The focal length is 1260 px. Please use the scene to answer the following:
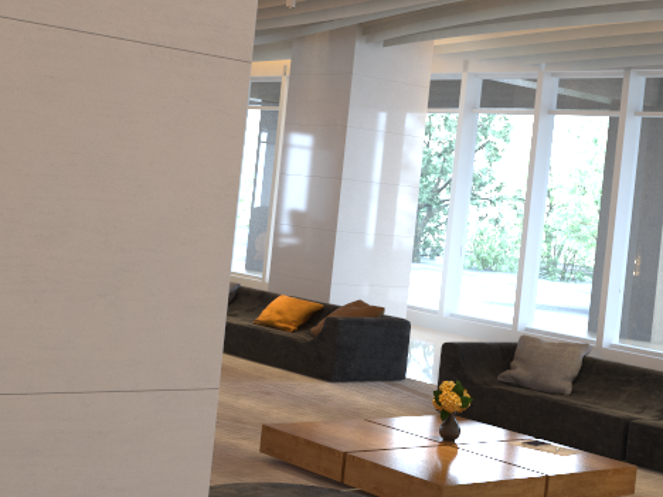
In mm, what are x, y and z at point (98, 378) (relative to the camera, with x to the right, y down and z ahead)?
(-411, 230, 2258)

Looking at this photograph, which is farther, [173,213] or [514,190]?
[514,190]

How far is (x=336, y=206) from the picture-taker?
14.9 m

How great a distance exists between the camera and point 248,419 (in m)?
8.96

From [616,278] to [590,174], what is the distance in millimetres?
1375

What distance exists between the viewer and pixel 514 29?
1252cm

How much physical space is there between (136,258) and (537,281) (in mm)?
13933

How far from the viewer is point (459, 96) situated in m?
17.2

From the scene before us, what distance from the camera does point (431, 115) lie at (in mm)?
17610

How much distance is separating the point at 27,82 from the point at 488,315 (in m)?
14.7

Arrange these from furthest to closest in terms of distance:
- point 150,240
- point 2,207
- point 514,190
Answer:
1. point 514,190
2. point 150,240
3. point 2,207

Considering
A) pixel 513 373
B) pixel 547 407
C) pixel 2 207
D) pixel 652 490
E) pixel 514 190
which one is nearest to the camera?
pixel 2 207

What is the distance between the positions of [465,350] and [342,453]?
306 centimetres

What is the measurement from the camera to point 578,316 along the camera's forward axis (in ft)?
50.3

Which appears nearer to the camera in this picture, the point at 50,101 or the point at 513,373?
the point at 50,101

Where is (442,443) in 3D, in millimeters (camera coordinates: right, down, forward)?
(675, 1182, 7606)

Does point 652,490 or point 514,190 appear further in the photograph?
point 514,190

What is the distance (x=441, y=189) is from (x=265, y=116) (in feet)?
14.6

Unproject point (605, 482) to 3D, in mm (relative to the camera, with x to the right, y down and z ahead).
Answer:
(1592, 1356, 7247)

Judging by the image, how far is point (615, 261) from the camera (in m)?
14.8

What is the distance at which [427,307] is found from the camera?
17.4 m

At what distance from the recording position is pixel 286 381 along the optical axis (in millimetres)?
10941

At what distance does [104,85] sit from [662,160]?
1300cm
